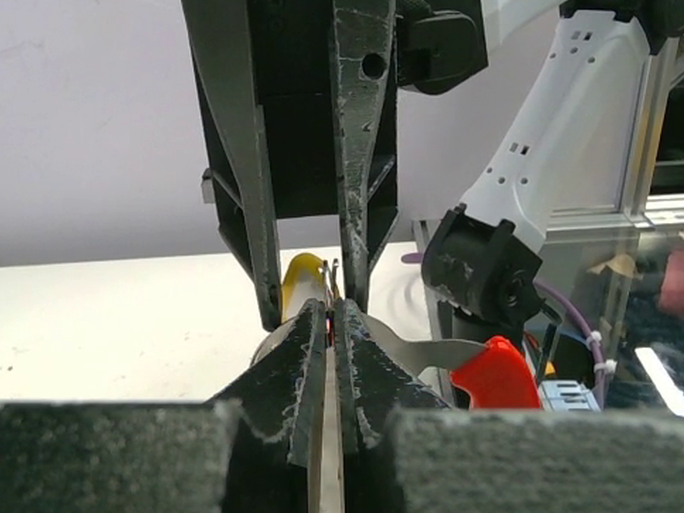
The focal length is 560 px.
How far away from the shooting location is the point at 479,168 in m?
0.756

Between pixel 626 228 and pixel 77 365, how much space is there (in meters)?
0.680

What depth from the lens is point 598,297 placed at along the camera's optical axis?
1.968ft

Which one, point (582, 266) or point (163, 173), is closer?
point (582, 266)

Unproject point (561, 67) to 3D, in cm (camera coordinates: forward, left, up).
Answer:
(43.5, -17.4, 15.0)

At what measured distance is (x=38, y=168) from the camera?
0.767m

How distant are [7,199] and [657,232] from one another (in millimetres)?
897

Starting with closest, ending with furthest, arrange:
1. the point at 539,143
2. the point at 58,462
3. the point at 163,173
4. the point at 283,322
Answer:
the point at 58,462 → the point at 283,322 → the point at 539,143 → the point at 163,173

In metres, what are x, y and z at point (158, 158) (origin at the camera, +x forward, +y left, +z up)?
(0.755, 0.252, 0.134)

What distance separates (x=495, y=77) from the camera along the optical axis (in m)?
0.696

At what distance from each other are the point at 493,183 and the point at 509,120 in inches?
12.39

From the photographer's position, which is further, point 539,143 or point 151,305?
point 151,305

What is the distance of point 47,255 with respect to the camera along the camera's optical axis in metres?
0.834

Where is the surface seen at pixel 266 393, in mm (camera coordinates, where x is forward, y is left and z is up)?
(84, 12, -21)

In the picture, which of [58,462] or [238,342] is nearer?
[58,462]

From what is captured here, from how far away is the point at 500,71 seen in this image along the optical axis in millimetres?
691

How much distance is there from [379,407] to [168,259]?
2.344 ft

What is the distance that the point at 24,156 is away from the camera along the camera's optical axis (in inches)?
29.86

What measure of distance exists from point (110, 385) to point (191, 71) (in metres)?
0.396

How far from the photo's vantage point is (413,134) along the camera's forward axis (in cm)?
73.8

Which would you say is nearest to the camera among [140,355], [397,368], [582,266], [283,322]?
[397,368]

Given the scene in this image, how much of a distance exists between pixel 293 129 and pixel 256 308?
1.478ft

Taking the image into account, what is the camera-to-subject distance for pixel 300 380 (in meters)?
0.090
